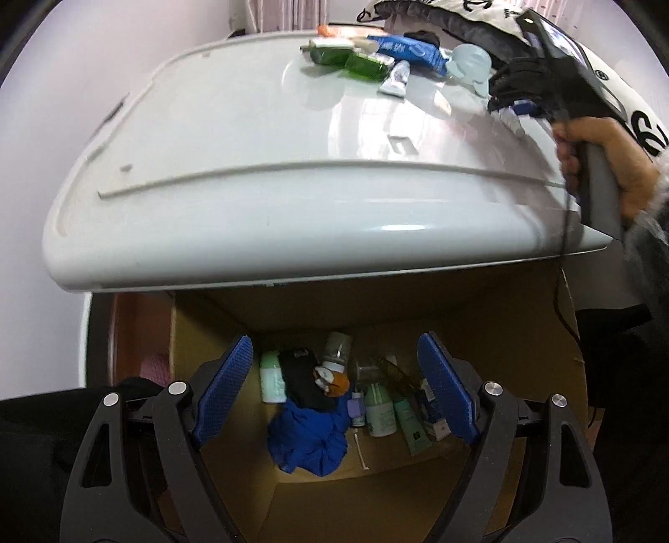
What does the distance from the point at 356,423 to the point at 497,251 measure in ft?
1.13

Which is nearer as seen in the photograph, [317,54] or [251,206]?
[251,206]

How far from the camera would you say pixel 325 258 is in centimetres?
12.8

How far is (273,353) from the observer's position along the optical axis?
15.27 inches

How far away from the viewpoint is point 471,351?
1.186 ft

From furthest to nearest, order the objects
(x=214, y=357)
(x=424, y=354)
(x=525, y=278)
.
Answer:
1. (x=525, y=278)
2. (x=214, y=357)
3. (x=424, y=354)

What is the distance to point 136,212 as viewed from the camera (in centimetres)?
12.9

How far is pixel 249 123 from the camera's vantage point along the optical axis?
17.1cm

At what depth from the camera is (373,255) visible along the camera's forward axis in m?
0.13

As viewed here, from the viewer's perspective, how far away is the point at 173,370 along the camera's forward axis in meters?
0.13

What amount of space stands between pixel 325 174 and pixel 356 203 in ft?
0.10

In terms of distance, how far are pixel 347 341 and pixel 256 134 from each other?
12.76 inches

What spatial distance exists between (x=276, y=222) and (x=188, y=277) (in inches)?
2.23

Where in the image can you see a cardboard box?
(418, 309)

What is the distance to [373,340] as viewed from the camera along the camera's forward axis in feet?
1.36

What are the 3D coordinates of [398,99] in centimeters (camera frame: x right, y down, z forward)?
(6.0, -16.8, 20.7)

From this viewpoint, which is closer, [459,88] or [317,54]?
[317,54]

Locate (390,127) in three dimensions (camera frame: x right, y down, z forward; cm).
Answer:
(4.3, -11.5, 18.0)

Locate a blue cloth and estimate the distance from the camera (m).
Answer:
(309, 434), 0.321 m
